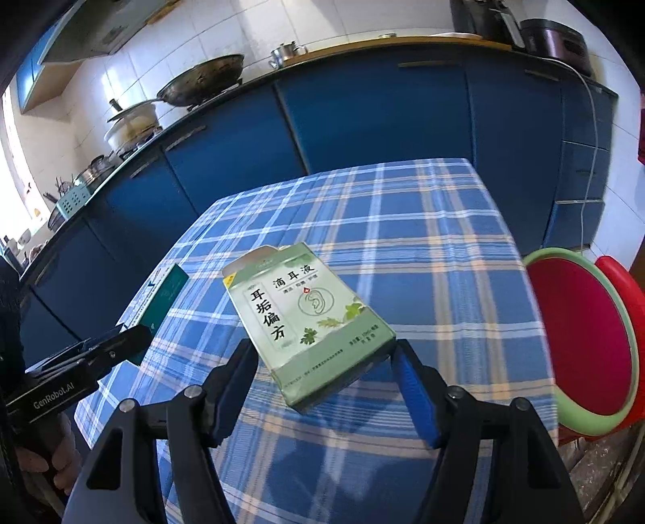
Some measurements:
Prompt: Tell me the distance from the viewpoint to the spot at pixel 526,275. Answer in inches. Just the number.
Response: 6.5

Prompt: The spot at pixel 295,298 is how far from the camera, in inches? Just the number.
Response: 4.8

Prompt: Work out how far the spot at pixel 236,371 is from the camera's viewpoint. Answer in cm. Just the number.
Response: 8.9

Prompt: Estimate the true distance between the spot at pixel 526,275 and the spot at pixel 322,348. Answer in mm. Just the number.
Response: 192

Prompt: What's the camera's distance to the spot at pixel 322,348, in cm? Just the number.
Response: 10.4

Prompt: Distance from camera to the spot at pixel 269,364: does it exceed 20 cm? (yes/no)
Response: no

